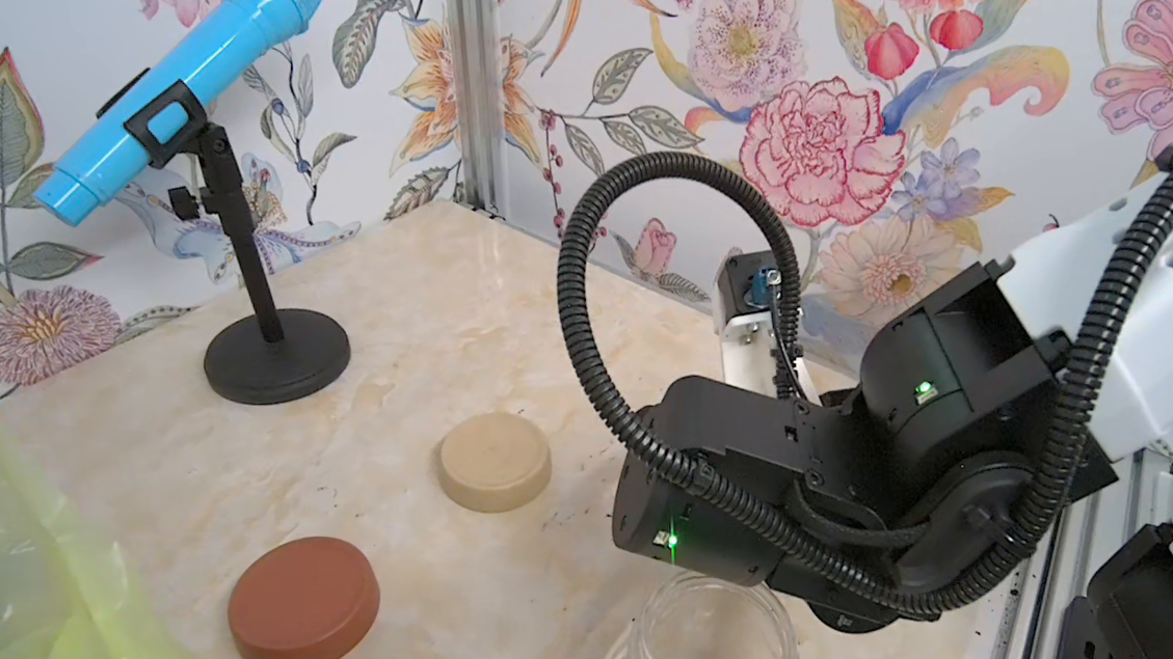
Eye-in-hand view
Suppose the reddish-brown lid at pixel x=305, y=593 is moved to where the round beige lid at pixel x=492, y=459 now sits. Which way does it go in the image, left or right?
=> right
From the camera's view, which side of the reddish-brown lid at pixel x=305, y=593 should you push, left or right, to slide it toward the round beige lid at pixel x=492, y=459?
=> left
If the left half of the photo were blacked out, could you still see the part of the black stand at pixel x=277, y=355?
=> no
